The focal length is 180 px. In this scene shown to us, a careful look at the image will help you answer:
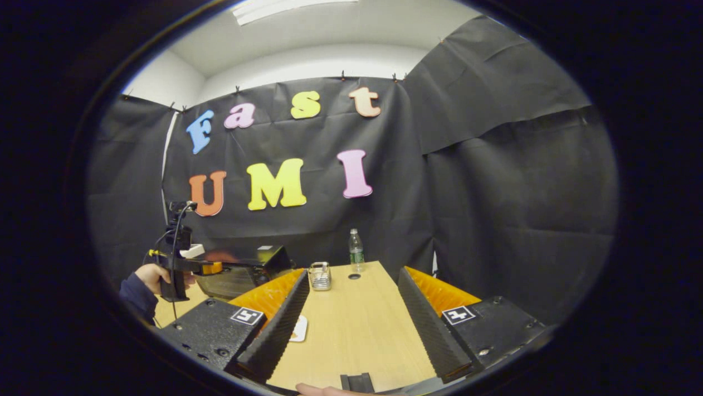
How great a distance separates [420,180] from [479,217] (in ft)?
1.475

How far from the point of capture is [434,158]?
2.986ft

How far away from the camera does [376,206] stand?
1019 millimetres

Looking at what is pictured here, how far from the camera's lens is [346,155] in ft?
3.376

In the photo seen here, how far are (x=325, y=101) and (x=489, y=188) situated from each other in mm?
1139

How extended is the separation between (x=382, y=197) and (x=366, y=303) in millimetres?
674

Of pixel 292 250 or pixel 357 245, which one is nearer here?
pixel 357 245

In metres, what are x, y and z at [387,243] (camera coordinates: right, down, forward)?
(0.209, 0.299, 0.998)

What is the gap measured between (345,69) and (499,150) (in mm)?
1319

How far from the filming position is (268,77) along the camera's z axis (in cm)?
104.1

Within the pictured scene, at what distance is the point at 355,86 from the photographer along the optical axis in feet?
3.597

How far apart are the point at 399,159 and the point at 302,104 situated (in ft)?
2.551

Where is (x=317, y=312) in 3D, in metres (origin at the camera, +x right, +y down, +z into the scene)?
(-0.109, 0.408, 0.453)

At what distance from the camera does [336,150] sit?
1039 millimetres

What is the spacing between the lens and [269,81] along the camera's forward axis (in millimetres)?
1040

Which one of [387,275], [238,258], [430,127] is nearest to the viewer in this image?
[238,258]

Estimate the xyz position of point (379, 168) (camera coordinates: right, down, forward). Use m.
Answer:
(0.166, -0.200, 1.037)

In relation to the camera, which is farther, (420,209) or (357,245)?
(420,209)

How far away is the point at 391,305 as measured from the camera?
460 mm

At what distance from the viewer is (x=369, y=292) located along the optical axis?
0.565 m

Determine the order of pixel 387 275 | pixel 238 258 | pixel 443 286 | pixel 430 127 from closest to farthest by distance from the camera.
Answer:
pixel 443 286 < pixel 238 258 < pixel 387 275 < pixel 430 127

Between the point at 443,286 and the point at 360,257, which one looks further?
the point at 360,257

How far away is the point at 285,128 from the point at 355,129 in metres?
0.450
